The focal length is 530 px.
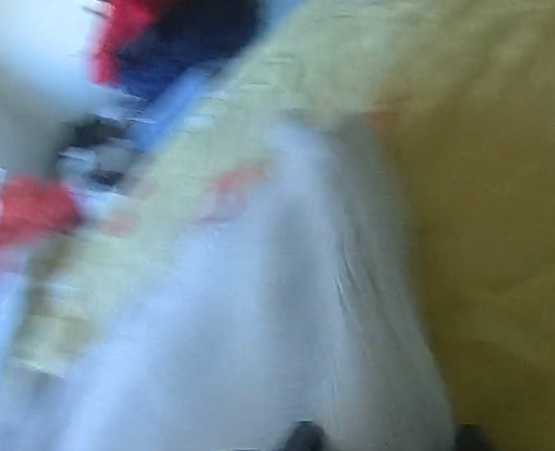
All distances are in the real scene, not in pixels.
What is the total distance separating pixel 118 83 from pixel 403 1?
1.755 m

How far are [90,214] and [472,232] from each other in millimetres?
1003

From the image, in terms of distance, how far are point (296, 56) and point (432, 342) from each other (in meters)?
0.443

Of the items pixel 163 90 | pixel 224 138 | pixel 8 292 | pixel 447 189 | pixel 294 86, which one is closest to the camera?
pixel 447 189

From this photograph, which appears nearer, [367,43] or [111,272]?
[367,43]

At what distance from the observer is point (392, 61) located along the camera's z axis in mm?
366

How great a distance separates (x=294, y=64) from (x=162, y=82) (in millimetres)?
1302

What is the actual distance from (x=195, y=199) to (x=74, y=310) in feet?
0.914

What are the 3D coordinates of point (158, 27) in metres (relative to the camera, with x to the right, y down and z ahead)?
(-0.408, -0.656, 1.675)

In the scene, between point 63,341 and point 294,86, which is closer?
point 294,86

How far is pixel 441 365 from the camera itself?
0.179 m

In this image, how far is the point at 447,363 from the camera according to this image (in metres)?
0.177

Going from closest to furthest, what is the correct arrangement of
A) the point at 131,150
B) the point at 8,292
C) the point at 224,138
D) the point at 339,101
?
the point at 339,101 < the point at 224,138 < the point at 8,292 < the point at 131,150

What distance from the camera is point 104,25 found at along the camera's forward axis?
1.797 metres

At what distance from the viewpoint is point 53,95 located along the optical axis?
2.851m

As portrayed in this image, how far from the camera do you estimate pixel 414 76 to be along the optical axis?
32.4cm

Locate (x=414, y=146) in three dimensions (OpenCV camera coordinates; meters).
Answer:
(0.070, -0.042, 0.274)

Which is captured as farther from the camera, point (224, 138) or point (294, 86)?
point (224, 138)

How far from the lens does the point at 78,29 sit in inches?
100.32

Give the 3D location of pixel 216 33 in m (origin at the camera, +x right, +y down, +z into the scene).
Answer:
(-0.217, -0.633, 1.703)

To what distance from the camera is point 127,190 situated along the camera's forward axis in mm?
865

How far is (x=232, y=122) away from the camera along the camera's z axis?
1.976 feet

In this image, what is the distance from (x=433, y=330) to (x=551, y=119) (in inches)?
4.12
